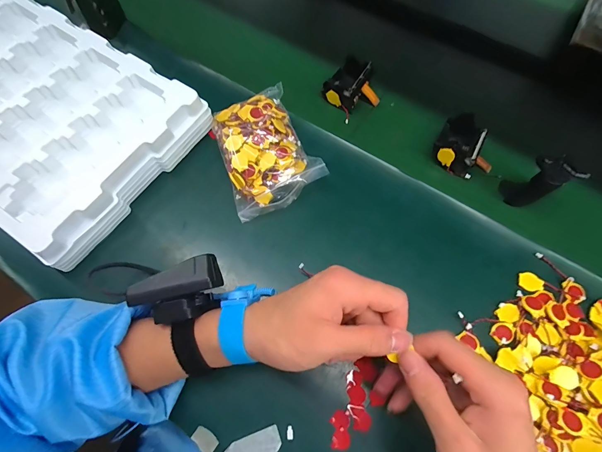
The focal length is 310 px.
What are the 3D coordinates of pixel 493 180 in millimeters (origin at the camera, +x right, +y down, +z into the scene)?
(247, -59, 393)

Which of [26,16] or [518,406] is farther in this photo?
[26,16]

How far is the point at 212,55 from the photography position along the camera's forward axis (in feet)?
5.41

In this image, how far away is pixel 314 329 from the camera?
0.677 ft

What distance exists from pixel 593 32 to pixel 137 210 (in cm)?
68.8

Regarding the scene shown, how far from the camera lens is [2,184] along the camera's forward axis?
1.051ft

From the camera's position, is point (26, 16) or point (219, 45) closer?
point (26, 16)

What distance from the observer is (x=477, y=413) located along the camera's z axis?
0.633 feet

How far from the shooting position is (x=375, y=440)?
27.7 centimetres

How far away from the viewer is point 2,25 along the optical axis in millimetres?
400

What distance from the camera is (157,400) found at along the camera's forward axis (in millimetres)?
262

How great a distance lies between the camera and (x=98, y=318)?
263 millimetres

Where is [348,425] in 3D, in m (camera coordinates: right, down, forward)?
(0.044, 0.183, 0.281)

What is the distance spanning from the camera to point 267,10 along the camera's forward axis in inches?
55.85

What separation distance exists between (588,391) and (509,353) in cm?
7.1

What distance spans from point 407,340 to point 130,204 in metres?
0.34

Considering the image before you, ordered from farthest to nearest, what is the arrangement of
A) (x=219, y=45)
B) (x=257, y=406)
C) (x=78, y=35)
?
1. (x=219, y=45)
2. (x=78, y=35)
3. (x=257, y=406)

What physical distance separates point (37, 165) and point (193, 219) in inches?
6.95

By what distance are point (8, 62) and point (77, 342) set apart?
1.239ft

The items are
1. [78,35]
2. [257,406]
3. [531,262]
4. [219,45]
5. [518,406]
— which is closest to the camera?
[518,406]

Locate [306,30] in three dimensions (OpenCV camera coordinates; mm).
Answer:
(27, -998, 1564)

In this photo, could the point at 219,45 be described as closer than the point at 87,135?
No

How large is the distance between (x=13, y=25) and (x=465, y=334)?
662 millimetres
